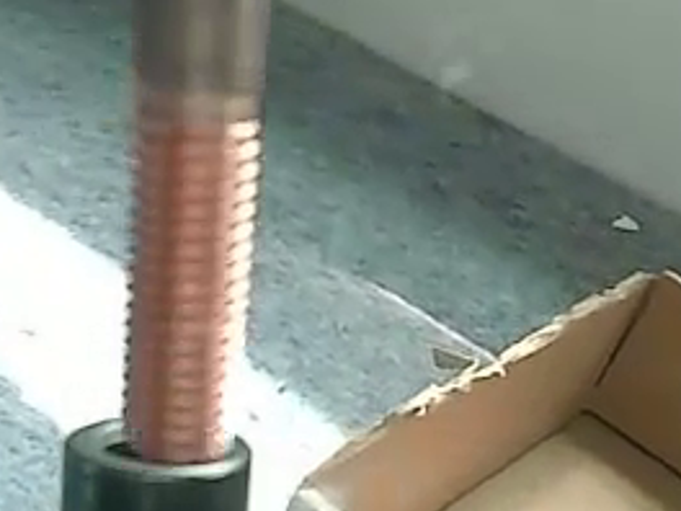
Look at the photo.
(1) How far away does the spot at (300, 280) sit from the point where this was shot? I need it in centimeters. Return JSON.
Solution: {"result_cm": 37.8}
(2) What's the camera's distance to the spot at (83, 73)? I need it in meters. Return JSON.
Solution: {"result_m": 0.455}
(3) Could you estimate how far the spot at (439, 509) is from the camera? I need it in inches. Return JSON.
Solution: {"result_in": 12.0}
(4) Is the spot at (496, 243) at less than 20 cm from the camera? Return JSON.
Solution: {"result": false}
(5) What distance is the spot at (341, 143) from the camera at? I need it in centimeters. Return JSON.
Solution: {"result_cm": 46.4}
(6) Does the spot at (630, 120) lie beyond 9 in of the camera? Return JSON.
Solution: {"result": true}
